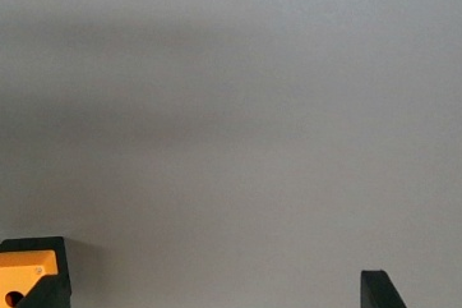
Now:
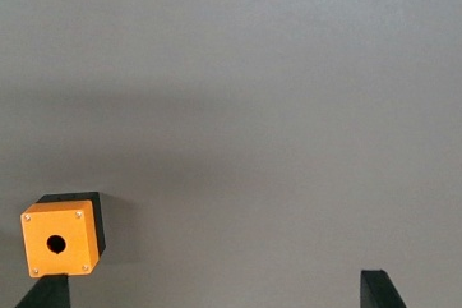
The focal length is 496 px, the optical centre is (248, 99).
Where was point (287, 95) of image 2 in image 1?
[266, 138]
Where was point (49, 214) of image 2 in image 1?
[7, 269]
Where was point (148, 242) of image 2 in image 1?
[117, 287]
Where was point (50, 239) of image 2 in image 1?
[8, 295]
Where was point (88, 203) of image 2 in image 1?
[51, 254]
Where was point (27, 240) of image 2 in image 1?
out of view
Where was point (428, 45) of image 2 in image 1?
[419, 87]
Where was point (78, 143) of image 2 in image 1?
[40, 187]
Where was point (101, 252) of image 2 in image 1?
hidden
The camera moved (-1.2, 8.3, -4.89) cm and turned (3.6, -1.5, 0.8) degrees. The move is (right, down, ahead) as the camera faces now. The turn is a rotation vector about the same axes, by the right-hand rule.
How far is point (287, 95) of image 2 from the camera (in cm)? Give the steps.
Match in image 1: (266, 138)
Lens distortion: small
With the camera's turn undone = (266, 138) rotated by (-3.6, 1.5, -0.8) degrees = (280, 169)
Disparity in y = 169 - 95 = 74 px
Pixels from centre = 169 - 99 = 70 px
Depth = (focal length * move down - pixels from centre * move ahead) / disparity = (496 * 8.3 - 70 * (-4.89)) / 74 = (4116.8 - (-342.3)) / 74 = 4459.1 / 74 = 60.3 cm
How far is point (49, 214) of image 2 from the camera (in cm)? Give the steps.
Match in image 1: (7, 269)
Lens distortion: small
With the camera's turn undone = (7, 269) rotated by (-3.6, 1.5, -0.8) degrees = (20, 306)
Disparity in y = 306 - 214 = 92 px
Pixels from centre = 306 - 99 = 207 px
Depth = (focal length * move down - pixels from centre * move ahead) / disparity = (496 * 8.3 - 207 * (-4.89)) / 92 = (4116.8 - (-1012.23)) / 92 = 5129.03 / 92 = 55.8 cm
